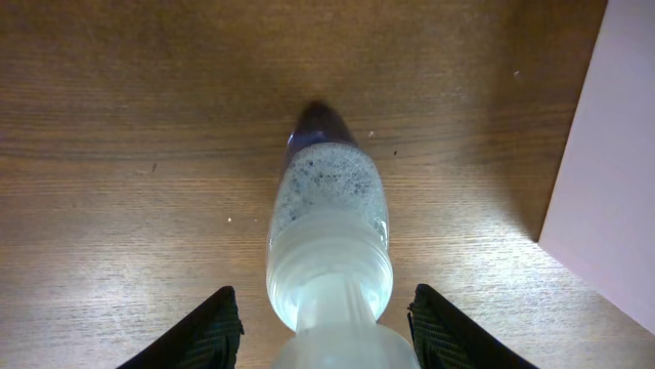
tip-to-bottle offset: 0.1 cm to the right, 1.4 cm up, 0.1 cm back
